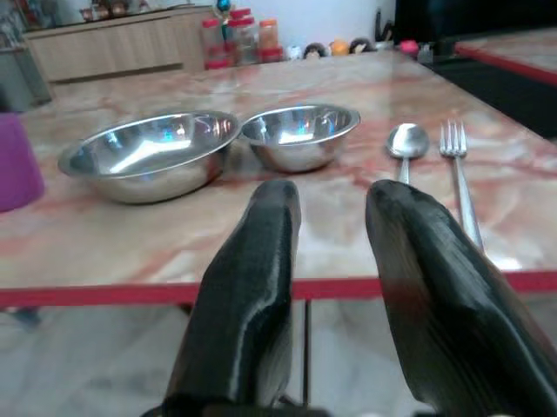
Operator: Let me know the depth of point (x=56, y=272). Answer in inches.
Robot: 10.0 inches
Operator: Report the depth difference of point (x=202, y=87) with respect to point (x=381, y=135). Answer in inches.
Robot: 14.6 inches
Operator: which of point (x=496, y=173) and point (x=106, y=138) does the camera see from farther away
Robot: Point (x=106, y=138)
Operator: Which is the far one, point (x=107, y=107) or point (x=475, y=173)?
Robot: Point (x=107, y=107)
Operator: What distance separates point (x=381, y=135) from point (x=107, y=107)? Answer in inches.
Robot: 22.5 inches
Operator: how far is it point (x=106, y=138) to point (x=56, y=272)
Answer in inches.
Robot: 6.9 inches
